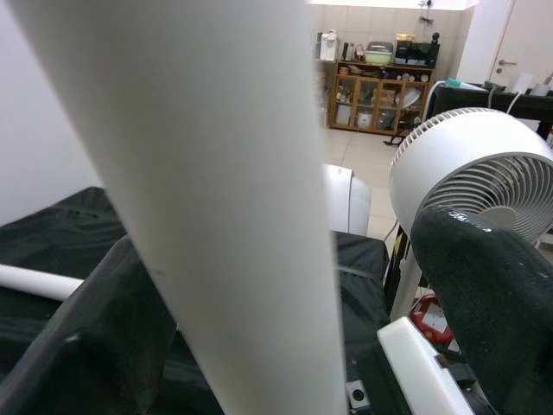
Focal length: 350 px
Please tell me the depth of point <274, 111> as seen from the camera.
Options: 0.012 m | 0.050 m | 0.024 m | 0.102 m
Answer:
0.050 m
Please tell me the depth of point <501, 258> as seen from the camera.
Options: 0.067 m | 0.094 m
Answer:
0.067 m
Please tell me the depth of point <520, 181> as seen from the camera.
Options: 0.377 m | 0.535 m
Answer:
0.535 m
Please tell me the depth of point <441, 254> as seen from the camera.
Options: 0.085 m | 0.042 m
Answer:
0.085 m
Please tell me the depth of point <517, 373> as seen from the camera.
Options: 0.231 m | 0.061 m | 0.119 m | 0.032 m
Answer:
0.061 m
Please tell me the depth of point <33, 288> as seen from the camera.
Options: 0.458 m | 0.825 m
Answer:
0.458 m
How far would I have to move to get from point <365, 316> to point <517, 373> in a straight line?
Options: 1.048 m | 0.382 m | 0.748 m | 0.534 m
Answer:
0.534 m
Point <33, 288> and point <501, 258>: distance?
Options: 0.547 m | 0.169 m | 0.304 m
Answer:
0.547 m
